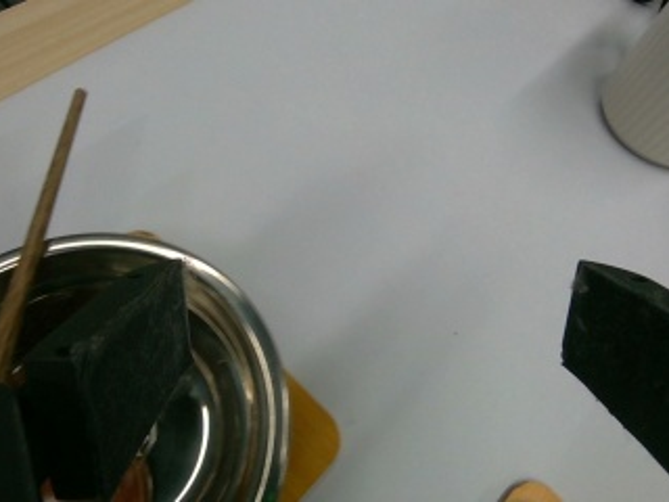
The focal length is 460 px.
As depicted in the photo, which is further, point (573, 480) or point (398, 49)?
point (398, 49)

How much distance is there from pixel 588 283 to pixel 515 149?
8.29 inches

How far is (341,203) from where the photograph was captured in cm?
24.4

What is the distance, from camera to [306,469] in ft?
0.60

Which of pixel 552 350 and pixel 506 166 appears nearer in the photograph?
pixel 552 350

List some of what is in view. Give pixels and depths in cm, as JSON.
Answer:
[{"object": "square orange-brown wooden coaster", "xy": [310, 440], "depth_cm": 18.8}]

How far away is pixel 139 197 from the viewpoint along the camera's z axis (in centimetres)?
23.3

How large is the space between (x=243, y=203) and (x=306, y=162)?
4.3 cm

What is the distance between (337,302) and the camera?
220 millimetres

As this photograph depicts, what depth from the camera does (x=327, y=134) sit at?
0.862 feet

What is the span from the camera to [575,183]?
0.875 ft

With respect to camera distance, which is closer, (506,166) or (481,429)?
(481,429)

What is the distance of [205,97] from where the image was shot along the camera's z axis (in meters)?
0.27

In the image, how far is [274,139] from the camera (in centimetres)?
25.8

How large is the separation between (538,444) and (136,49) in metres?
0.31

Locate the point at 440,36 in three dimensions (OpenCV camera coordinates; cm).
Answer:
(7.2, -14.7, 30.9)

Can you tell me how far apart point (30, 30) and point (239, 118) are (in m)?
0.17

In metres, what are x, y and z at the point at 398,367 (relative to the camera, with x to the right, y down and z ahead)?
(0.029, 0.053, 0.209)
